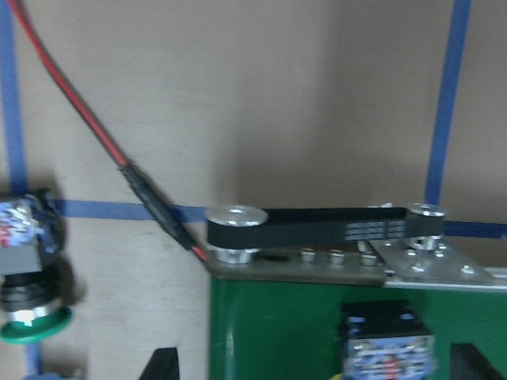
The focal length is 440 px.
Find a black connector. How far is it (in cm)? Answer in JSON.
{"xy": [160, 210], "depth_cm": 25.1}
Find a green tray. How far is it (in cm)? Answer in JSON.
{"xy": [274, 354], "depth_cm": 20.6}
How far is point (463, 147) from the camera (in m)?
0.264
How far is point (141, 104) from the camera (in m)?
0.242
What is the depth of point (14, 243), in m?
0.231
